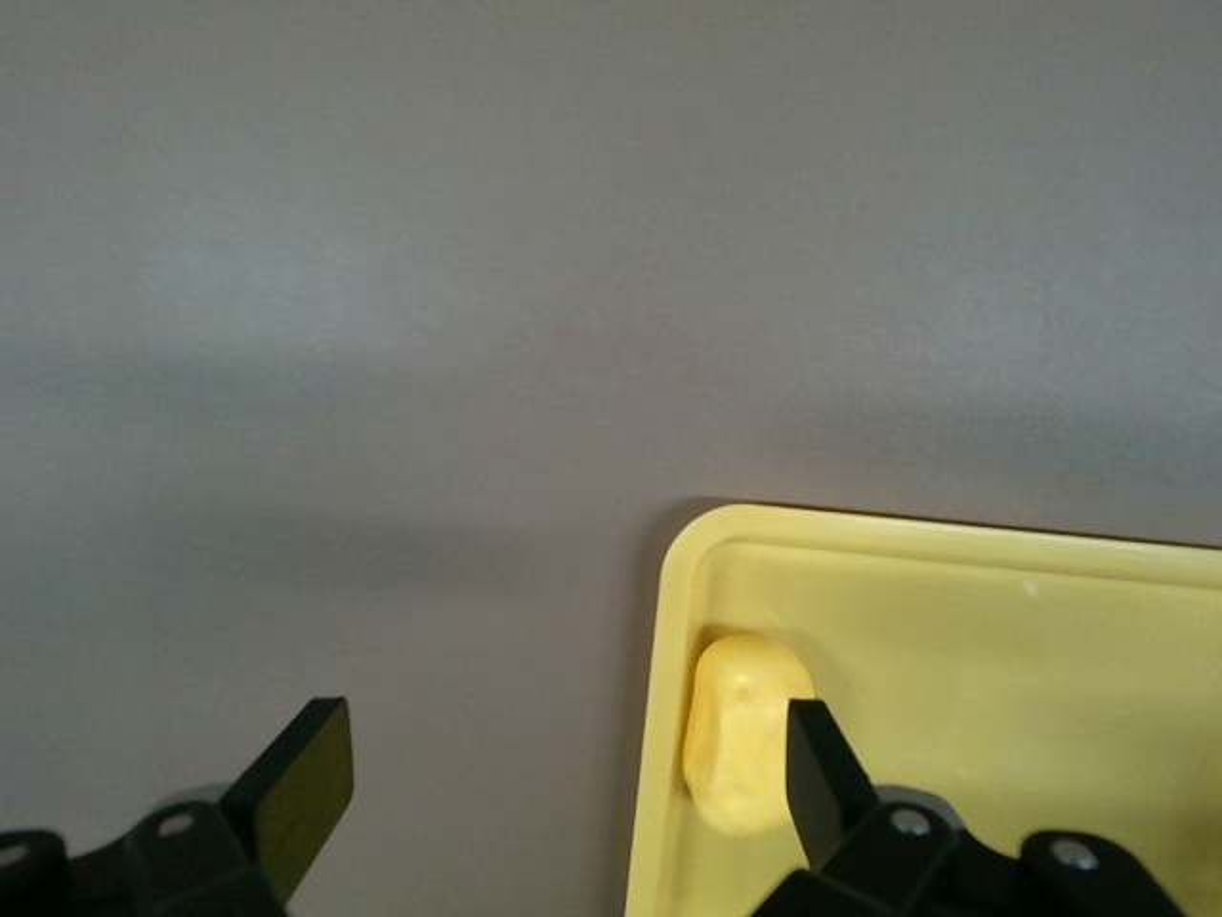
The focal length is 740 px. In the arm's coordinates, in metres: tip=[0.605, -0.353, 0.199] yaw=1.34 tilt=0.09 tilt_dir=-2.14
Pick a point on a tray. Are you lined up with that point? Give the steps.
Tray: pixel (1028, 677)
Going straight down, the gripper lands at: (629, 577)
Error right in the image ≈ 0.184 m
Error up in the image ≈ -0.048 m
Image right, in the arm's axes = (cos(yaw), sin(yaw)) = (cos(1.34), sin(1.34)) = (0.229, 0.973)
Image up, in the arm's axes = (-sin(yaw), cos(yaw)) = (-0.973, 0.229)
Move = error right * image right + error up * image up = 0.184 * (0.229, 0.973) + (-0.048) * (-0.973, 0.229) = (0.089, 0.168) m
Target = tip + move = (0.605, -0.353) + (0.089, 0.168) = (0.694, -0.185) m
Distance to move = sqrt(0.089^2 + 0.168^2) = 0.190 m
Lined up (within 0.02 m)? 0.190 >= 0.02, so no
